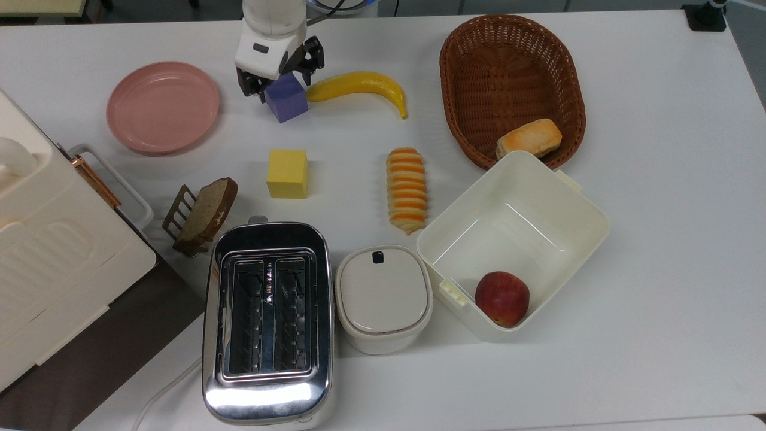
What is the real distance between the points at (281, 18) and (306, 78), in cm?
23.6
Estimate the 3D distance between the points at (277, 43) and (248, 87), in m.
0.151
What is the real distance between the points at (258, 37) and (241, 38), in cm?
2.5
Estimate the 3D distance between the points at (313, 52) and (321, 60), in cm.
2.7
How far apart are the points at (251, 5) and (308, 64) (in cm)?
23.4
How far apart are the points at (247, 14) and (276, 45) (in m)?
0.054
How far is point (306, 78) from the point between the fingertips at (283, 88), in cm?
4.5
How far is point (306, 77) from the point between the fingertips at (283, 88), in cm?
4.9
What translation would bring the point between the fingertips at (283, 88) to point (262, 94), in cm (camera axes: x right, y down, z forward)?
-3.0, 2.0, -4.0
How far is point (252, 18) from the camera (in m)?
0.723
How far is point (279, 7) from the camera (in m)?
0.687
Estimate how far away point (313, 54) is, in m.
0.881
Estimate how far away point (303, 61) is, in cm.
90.0
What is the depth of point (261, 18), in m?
0.715
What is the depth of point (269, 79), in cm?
87.5
